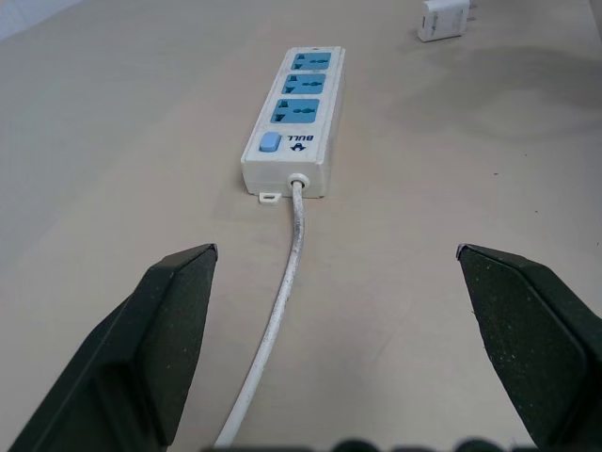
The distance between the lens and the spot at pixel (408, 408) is 169 millimeters.
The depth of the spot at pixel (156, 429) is 67 millimeters.
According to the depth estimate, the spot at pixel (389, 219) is 240 millimeters from the camera.
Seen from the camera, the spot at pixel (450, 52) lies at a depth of 368 millimeters.
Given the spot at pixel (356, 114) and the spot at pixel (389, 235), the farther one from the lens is the spot at pixel (356, 114).
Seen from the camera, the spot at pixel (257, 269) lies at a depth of 226 millimeters.
